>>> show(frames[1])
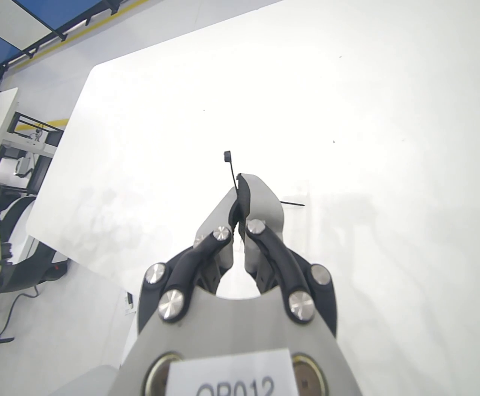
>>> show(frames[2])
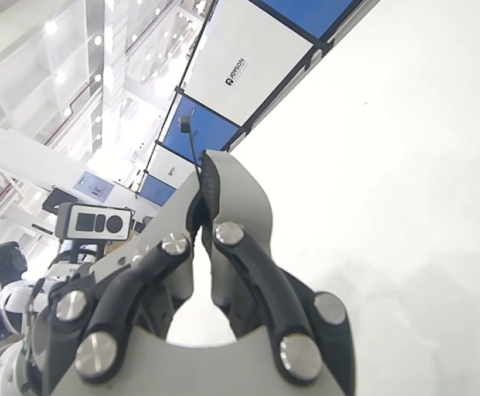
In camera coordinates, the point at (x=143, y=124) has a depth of 751.1 cm.
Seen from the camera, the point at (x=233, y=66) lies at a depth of 268.0 cm.
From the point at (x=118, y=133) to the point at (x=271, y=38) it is 647.4 cm.
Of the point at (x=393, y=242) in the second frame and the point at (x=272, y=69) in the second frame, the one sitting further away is the point at (x=272, y=69) in the second frame.
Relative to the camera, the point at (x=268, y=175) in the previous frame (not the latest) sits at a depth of 25.2 cm.
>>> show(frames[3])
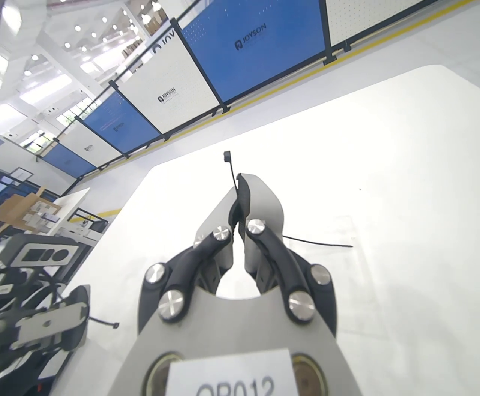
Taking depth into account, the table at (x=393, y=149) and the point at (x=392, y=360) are 27.6 cm apart.
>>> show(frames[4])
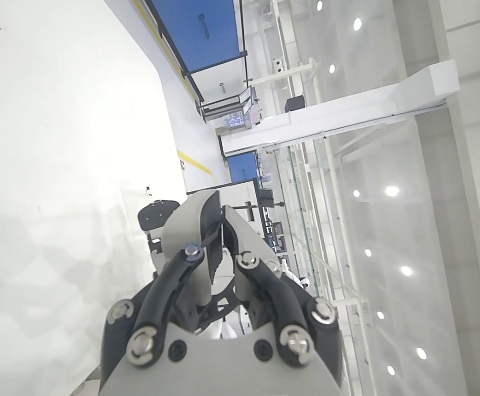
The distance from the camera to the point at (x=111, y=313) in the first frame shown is 120.0 cm.
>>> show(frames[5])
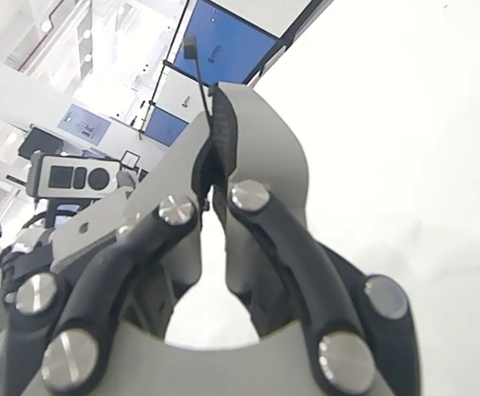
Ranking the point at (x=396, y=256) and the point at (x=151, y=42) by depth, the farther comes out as the point at (x=151, y=42).
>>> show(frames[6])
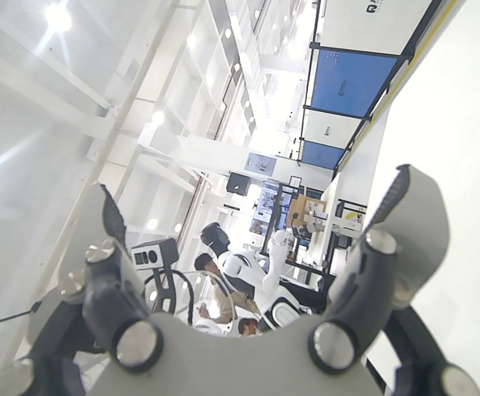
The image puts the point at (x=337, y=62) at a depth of 290.9 cm.
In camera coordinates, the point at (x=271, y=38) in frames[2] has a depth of 236.1 cm.
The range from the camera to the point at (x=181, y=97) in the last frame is 765.4 cm.
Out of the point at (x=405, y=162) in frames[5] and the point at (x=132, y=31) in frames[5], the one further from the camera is the point at (x=132, y=31) in frames[5].
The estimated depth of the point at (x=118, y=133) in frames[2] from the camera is 747.9 cm.
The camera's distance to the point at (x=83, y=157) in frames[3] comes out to 381.0 cm.
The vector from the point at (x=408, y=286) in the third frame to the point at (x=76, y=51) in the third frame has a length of 645.0 cm.
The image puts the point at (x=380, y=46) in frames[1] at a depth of 23.2 cm.
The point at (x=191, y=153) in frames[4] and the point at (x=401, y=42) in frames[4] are 302.3 cm apart.
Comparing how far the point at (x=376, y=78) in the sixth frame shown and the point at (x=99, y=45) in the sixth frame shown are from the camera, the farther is the point at (x=99, y=45) in the sixth frame shown.
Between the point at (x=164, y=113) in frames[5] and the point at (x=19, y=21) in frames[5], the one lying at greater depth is the point at (x=19, y=21) in frames[5].
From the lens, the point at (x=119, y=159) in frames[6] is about 653.3 cm away.
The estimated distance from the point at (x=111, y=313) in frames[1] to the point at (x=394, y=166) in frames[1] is 177.7 cm.
